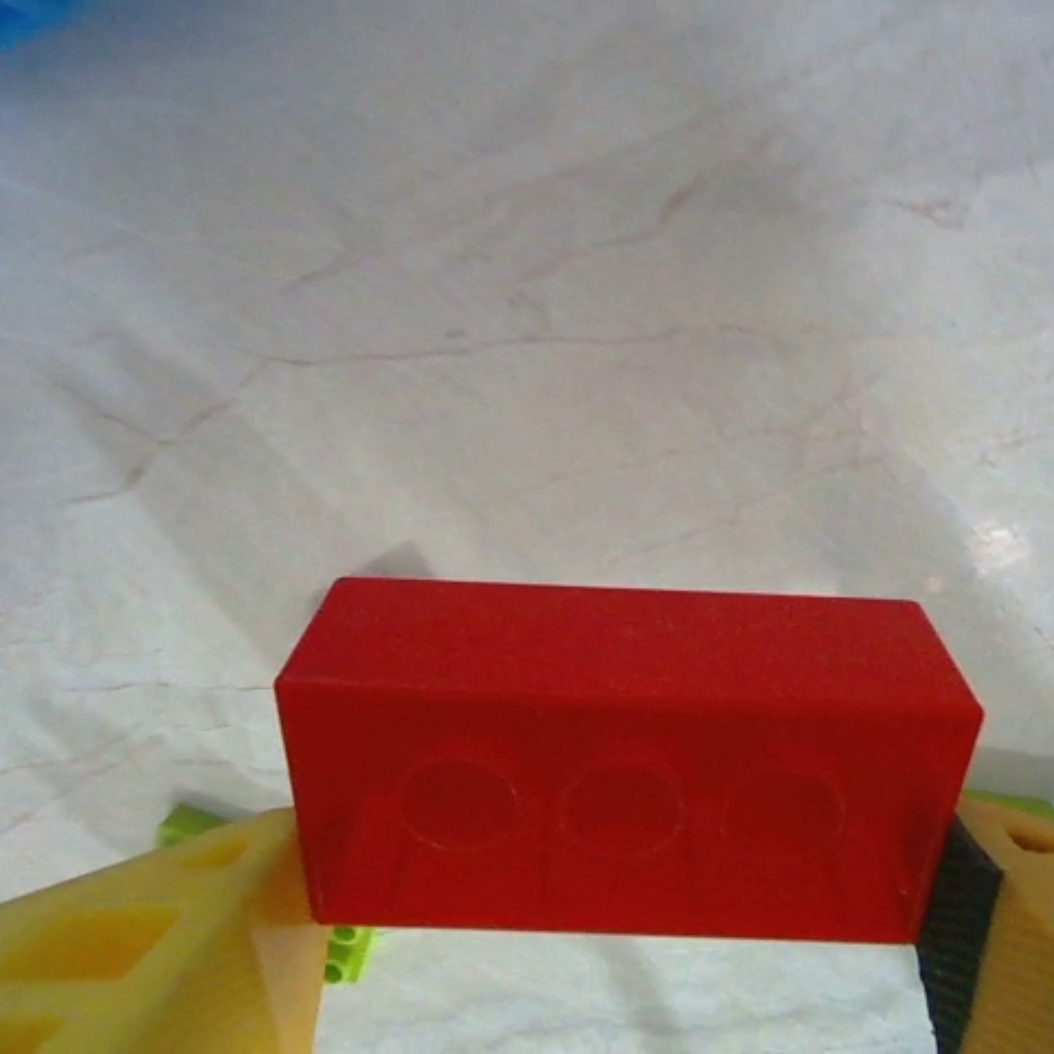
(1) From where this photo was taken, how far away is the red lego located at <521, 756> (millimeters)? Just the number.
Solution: 82
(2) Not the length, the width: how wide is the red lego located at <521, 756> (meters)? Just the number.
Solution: 0.036
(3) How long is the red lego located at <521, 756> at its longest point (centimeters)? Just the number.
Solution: 6.4
